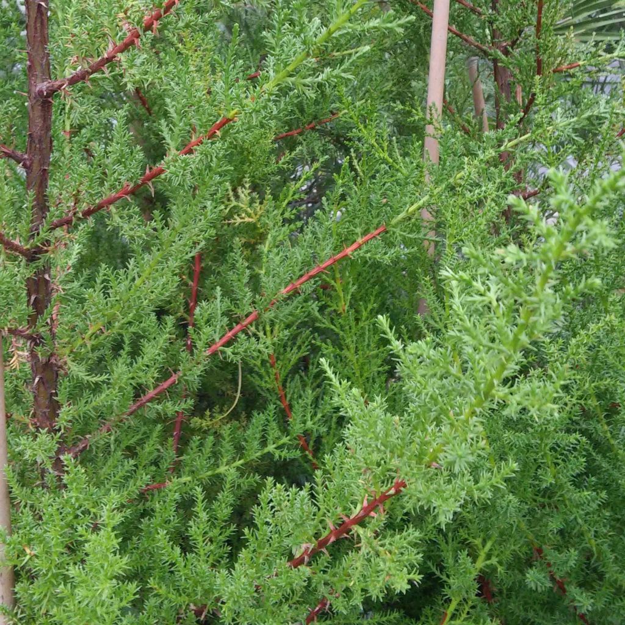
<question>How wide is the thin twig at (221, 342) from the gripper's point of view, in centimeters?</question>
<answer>0.5 cm</answer>
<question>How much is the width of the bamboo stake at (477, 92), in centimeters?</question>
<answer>1.0 cm</answer>
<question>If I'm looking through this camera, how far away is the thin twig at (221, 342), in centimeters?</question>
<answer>76.1 cm</answer>
